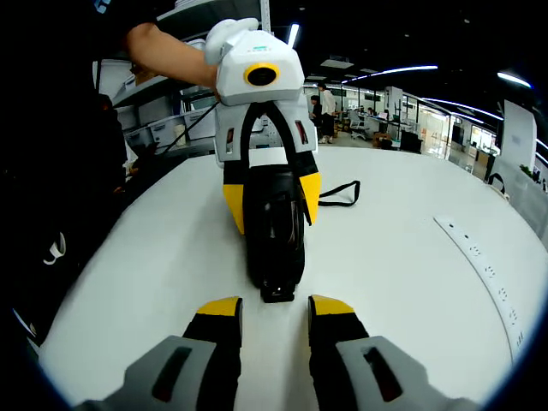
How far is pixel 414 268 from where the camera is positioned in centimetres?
13.9

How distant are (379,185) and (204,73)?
1.126 feet

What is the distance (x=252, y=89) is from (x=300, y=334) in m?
0.195

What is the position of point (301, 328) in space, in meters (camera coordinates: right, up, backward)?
(0.018, -0.085, -0.110)

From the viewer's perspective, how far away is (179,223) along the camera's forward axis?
232 millimetres

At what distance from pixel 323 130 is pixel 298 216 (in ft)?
13.949

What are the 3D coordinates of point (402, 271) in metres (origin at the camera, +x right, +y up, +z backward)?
(0.124, -0.059, -0.140)

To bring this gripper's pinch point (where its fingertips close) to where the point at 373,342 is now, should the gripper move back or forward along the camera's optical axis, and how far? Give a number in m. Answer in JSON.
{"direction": "back", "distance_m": 0.076}

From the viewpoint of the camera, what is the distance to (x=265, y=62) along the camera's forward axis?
102mm

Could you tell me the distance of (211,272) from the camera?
15.8cm

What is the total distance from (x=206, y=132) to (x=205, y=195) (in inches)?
44.26

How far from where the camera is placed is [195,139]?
1222 millimetres

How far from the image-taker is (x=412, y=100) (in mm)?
3838

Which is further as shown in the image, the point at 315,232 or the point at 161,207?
the point at 161,207

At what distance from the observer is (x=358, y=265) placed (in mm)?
156

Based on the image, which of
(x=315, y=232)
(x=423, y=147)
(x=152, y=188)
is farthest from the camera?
(x=423, y=147)

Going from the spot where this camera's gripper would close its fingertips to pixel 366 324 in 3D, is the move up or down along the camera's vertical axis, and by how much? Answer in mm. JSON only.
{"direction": "down", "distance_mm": 24}

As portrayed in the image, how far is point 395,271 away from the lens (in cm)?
14.1

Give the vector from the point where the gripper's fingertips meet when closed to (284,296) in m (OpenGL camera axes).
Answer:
(0.001, -0.004, -0.002)

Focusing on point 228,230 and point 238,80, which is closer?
point 238,80

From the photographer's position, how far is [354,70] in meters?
4.014

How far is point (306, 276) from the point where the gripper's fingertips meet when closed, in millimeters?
34

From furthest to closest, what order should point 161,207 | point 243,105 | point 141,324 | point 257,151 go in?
point 257,151, point 161,207, point 243,105, point 141,324

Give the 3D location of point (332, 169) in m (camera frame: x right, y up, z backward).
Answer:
(0.120, 0.089, -0.374)

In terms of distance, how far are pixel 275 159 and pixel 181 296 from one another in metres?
0.396

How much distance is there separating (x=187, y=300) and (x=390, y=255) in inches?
7.95

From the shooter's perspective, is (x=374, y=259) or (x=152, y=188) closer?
(x=374, y=259)
